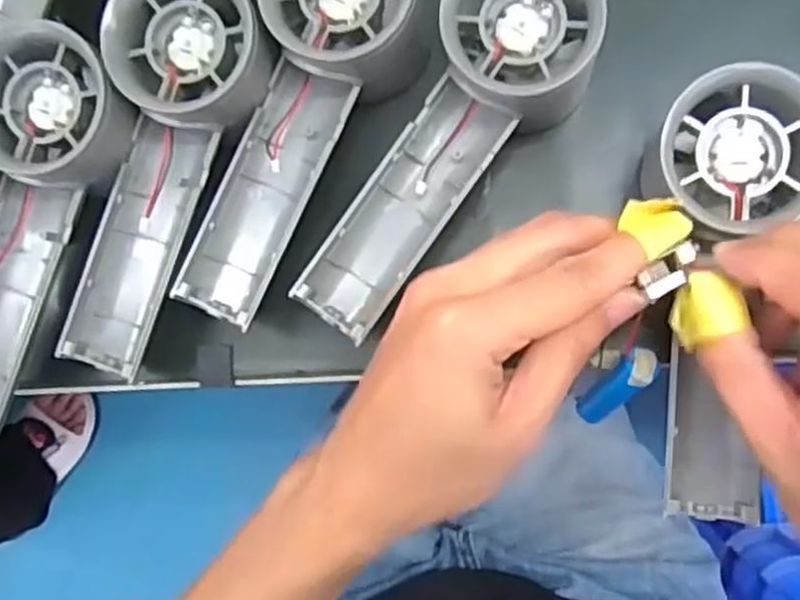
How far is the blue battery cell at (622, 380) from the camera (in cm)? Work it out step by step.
Opposite edges: (579, 417), (656, 355)
Real size ≈ 4.0 cm
Apparent size = √((656 - 579)² + (417 - 355)²) = 99 px
Focal length ≈ 750 px
Distance = focal length · real size / apparent size = 750 · 4.0 / 99 = 30.3 cm
